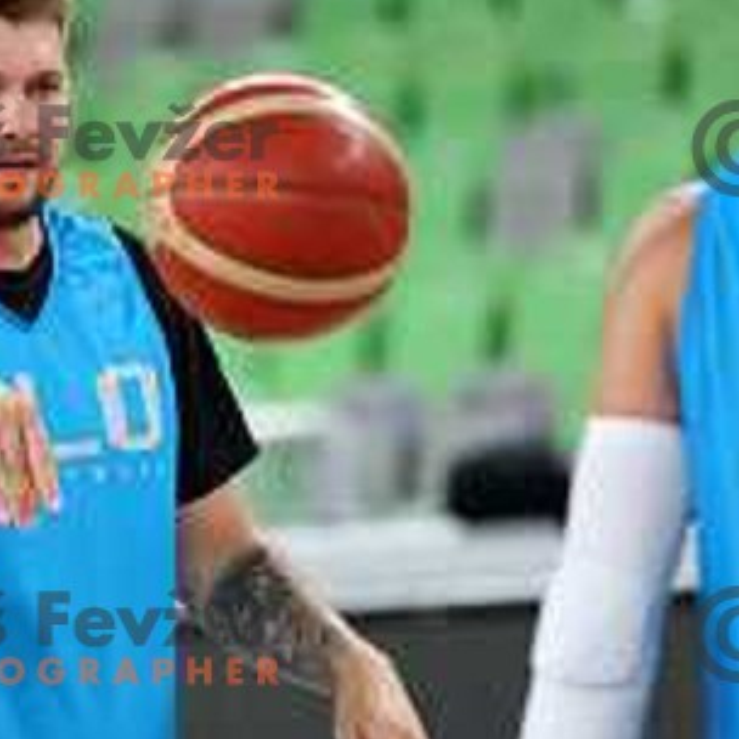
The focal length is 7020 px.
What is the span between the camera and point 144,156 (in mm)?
7763

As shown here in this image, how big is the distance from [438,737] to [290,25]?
1589 mm

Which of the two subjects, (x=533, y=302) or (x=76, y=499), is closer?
(x=76, y=499)

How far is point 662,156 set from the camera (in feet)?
27.4

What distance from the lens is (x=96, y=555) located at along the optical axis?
761cm

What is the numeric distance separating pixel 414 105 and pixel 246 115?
103 centimetres

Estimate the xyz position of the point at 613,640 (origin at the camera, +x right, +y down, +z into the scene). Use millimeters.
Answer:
(243, 270, 6997)

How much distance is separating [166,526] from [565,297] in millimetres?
1225

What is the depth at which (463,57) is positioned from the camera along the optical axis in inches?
354

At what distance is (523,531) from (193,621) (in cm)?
62

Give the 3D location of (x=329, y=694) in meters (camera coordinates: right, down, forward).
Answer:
(-0.04, 0.36, 7.71)

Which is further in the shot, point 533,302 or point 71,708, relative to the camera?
point 533,302

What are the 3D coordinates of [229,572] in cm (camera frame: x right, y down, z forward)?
(-15, 22, 770)

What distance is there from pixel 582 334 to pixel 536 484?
21 centimetres

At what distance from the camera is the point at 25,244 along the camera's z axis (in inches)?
303

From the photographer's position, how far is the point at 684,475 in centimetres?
711

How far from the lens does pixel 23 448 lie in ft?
25.0

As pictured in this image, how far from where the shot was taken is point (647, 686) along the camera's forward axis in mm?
7033

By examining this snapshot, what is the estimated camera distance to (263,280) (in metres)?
7.51

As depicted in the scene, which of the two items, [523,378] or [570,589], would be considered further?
[523,378]

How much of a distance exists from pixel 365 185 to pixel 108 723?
647 mm
